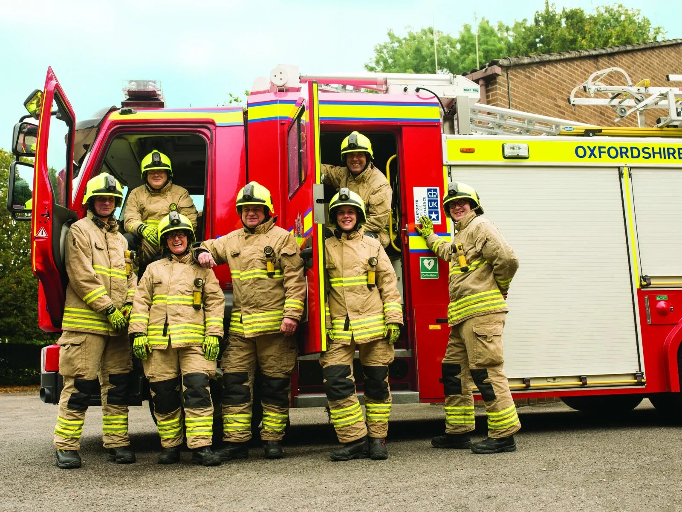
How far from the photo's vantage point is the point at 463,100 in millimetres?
6232

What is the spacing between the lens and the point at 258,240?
5.20m

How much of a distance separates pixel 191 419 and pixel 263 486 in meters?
0.98

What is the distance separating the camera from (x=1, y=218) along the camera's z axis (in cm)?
2085

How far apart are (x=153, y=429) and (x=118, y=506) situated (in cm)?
457

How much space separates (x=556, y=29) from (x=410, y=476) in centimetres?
3185

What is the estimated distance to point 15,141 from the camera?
16.0 ft

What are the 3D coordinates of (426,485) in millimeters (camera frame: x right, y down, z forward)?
(480, 1296, 4010)

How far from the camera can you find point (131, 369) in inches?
208

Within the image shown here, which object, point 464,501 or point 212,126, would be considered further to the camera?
point 212,126

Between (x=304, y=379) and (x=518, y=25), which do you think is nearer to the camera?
(x=304, y=379)

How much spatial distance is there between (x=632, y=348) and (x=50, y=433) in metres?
5.86

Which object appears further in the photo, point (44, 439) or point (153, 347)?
point (44, 439)

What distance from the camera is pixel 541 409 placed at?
933 centimetres

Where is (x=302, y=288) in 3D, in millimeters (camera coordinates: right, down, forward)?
(-273, 233, 5071)

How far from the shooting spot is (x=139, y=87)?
6.00 metres

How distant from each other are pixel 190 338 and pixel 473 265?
2.12 metres

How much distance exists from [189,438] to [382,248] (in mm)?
1925

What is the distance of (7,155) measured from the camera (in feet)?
77.8

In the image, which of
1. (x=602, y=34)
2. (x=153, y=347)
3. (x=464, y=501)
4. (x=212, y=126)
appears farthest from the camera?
(x=602, y=34)

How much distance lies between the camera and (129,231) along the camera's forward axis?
18.6ft

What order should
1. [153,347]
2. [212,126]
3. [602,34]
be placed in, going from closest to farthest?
[153,347] < [212,126] < [602,34]

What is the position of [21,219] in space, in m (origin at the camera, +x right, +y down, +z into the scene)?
(-2.32, -0.27, 5.12)
